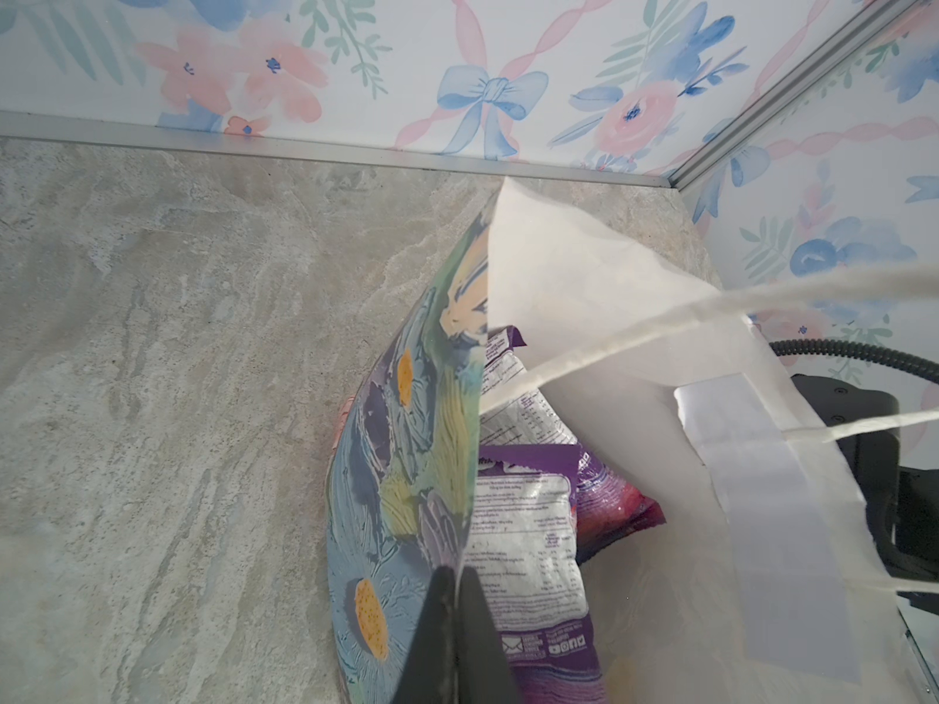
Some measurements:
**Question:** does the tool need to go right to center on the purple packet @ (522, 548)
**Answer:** yep

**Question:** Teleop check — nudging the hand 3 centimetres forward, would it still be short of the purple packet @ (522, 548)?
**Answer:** yep

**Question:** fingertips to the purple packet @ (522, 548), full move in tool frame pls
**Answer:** right by 2.8 centimetres, down by 5.7 centimetres and forward by 5.7 centimetres

